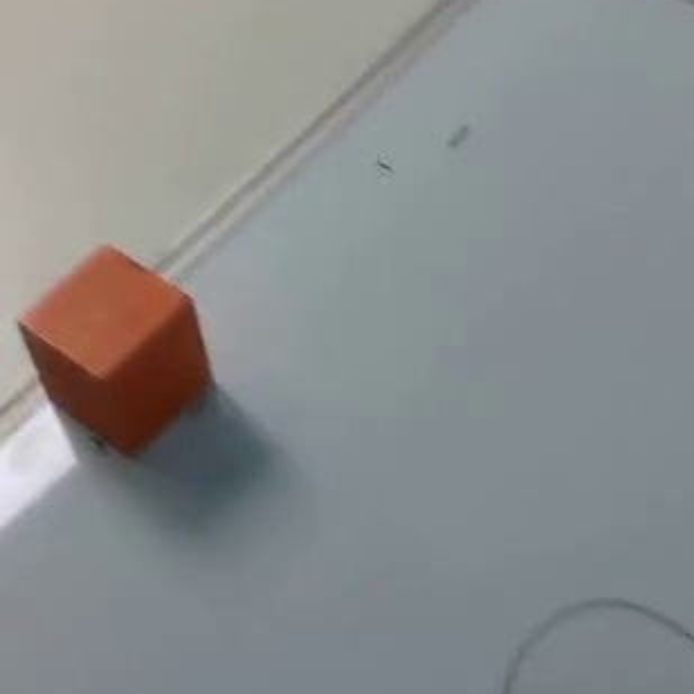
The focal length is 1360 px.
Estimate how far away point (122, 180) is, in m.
0.64
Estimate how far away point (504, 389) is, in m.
0.55
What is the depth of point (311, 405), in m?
0.55
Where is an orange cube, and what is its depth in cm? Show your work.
Pixel: (115, 338)
Edges: (56, 285), (180, 409)
Apparent size = sqrt((180 - 56)^2 + (409 - 285)^2) = 175 px
Real size: about 6.9 cm
Depth = focal length * real size / apparent size = 1360 * 6.9 / 175 = 53.6 cm
